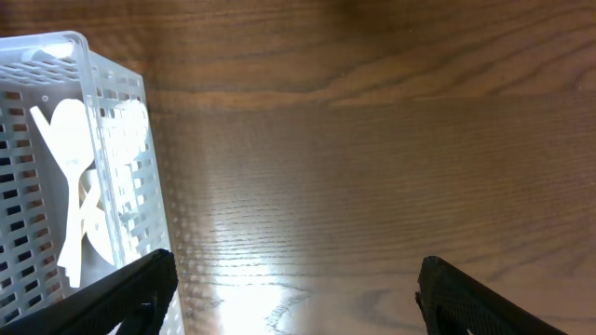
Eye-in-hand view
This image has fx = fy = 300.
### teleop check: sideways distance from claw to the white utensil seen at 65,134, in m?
0.196 m left, approximately.

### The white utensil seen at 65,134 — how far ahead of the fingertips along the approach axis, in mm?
About 169 mm, forward only.

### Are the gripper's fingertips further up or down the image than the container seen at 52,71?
In the image, the gripper's fingertips appear further down.

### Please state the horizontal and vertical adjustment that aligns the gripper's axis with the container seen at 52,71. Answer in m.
It's 0.181 m left and 0.043 m up in the gripper's frame.

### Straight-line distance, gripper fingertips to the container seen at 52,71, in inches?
Estimated at 9.6 in.

